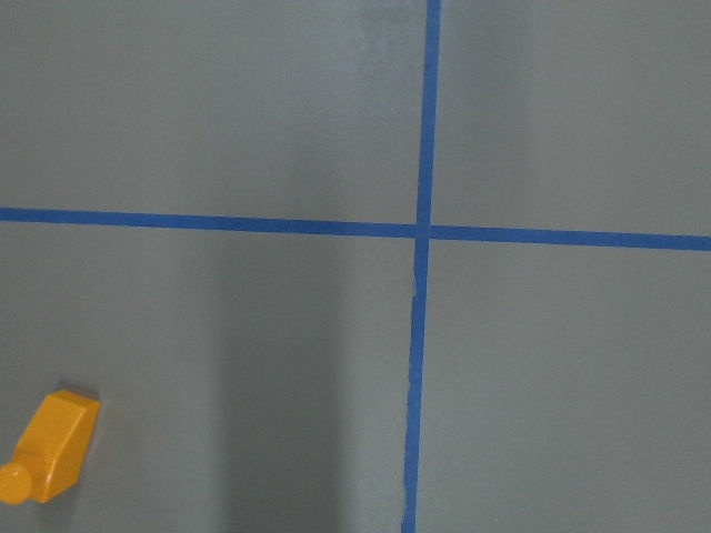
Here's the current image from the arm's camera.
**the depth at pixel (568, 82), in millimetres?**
365mm

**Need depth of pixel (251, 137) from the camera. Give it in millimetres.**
377mm

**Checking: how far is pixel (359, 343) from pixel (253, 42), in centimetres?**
23.4cm

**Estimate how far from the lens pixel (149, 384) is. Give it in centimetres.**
37.7cm

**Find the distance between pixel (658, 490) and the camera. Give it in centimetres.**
35.6cm

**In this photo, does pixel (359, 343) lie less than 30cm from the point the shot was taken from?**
no

